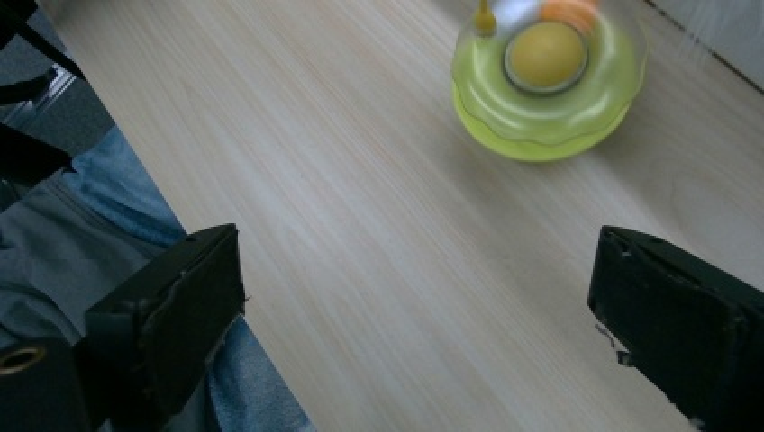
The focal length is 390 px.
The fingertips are 13.0 centimeters off the tabletop.
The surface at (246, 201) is 0.0 centimeters above the tabletop.
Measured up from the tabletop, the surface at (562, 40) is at 5.9 centimeters.
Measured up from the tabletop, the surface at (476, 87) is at 5.5 centimeters.
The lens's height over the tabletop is 24.0 centimeters.
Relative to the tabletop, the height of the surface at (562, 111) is 5.3 centimeters.
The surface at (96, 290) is 1.9 centimeters above the tabletop.
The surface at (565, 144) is 4.5 centimeters above the tabletop.
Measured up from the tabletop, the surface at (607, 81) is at 5.3 centimeters.
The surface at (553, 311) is 0.0 centimeters above the tabletop.
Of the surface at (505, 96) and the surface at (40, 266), the surface at (40, 266) is lower.
